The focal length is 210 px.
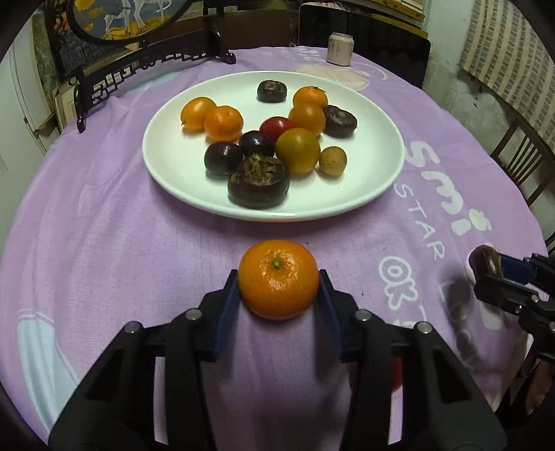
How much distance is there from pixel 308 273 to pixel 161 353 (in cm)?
7.9

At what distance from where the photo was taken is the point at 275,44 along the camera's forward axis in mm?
877

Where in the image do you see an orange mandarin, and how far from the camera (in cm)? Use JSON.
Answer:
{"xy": [279, 278], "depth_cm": 10.1}

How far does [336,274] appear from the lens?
0.14 metres

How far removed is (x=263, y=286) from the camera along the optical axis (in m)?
0.10

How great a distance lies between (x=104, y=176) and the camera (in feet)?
0.58

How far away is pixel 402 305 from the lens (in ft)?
0.40

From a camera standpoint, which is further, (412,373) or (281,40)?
(281,40)

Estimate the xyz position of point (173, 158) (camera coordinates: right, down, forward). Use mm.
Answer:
(-96, -57, 175)

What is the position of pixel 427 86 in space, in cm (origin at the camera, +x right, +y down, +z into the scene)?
(113.5, -101.0, 106.8)

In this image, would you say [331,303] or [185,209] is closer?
[331,303]

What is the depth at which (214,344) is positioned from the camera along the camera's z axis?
0.216 ft

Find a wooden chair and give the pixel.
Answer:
(523, 166)

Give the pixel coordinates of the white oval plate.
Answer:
[173,179]

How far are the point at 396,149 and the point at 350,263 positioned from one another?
0.12m

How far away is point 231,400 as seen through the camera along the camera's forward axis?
86 mm

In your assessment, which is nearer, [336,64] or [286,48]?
[336,64]

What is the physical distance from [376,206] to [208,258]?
0.459 feet

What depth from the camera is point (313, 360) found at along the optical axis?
0.10 m

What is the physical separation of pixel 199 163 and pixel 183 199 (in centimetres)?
6.9
